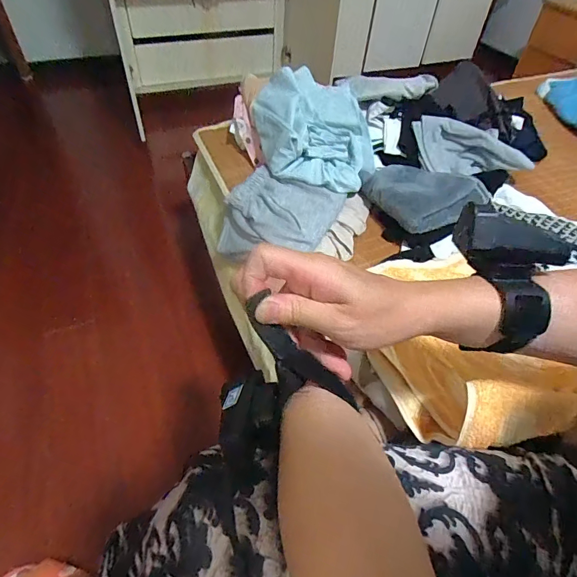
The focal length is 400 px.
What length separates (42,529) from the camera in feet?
2.933

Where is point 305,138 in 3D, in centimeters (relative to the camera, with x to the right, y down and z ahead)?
(3.4, -29.0, 77.5)

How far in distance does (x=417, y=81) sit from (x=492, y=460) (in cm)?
79.7

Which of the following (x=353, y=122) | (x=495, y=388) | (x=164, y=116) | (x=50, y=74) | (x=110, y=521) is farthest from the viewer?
(x=50, y=74)

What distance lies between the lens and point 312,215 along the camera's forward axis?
73.2cm

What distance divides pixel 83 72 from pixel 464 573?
2536 millimetres

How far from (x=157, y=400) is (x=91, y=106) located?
6.250 ft

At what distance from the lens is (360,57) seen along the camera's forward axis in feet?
7.570

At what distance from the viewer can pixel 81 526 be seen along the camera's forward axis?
91.5 centimetres

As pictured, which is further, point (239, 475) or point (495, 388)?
point (495, 388)

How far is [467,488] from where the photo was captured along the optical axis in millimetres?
301

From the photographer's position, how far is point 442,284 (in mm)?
296

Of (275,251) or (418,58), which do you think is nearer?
(275,251)

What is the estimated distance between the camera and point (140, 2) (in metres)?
1.606

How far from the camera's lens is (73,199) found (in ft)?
7.324

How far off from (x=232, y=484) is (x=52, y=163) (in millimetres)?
2596

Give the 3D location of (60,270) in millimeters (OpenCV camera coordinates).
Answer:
(-800, -65, 1407)

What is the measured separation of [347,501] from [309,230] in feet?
1.771

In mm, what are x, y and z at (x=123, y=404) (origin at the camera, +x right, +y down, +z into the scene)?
(-419, 293, 1015)

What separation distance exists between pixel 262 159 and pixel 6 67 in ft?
6.380

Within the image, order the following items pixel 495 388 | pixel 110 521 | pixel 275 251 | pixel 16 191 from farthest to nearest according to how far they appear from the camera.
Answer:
pixel 16 191, pixel 110 521, pixel 495 388, pixel 275 251

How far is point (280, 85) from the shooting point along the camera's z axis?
836 mm

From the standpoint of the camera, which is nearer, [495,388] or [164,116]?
[495,388]
